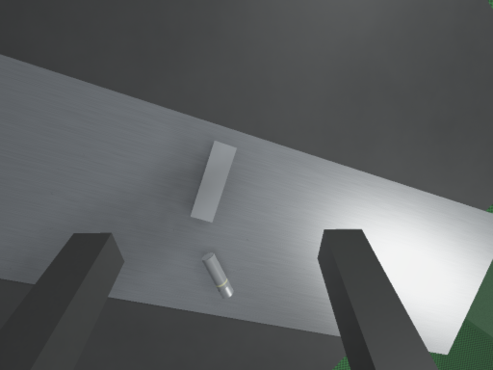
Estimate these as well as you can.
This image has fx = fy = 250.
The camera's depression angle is 76 deg.
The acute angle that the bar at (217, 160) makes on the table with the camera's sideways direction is 71 deg.
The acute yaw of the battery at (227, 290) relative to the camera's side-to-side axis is 66 deg.
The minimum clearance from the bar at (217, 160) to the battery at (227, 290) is 33 millimetres.
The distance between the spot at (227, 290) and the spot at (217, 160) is 137 millimetres.
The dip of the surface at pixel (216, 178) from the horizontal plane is 0 deg.
